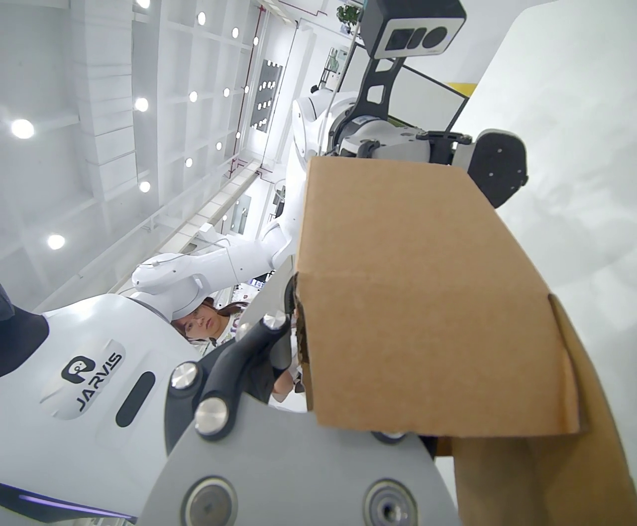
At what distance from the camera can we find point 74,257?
12.589 ft

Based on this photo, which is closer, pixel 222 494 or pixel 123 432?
pixel 222 494

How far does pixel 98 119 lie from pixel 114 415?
16.891ft

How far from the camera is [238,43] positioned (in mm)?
5309

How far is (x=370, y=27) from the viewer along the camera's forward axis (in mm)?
158

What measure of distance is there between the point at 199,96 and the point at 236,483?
21.367 feet

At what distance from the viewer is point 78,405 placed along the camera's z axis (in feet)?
0.779

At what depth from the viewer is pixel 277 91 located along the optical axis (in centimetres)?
606.4

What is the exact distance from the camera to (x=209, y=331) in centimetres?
94.6

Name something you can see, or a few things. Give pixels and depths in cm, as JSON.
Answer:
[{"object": "carton", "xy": [423, 299], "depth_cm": 6.9}]

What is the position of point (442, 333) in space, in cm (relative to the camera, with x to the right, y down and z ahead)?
(3.6, 2.4, 6.4)

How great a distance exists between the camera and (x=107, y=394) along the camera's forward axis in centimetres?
26.2

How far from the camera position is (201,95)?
5.069m

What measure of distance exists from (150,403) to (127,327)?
113mm

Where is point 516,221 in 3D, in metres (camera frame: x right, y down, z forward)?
(0.259, -0.035, 0.286)

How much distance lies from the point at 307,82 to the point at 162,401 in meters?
6.995

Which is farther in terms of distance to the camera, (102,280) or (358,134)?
(102,280)

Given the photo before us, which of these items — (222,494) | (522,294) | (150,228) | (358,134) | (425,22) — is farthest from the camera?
(150,228)
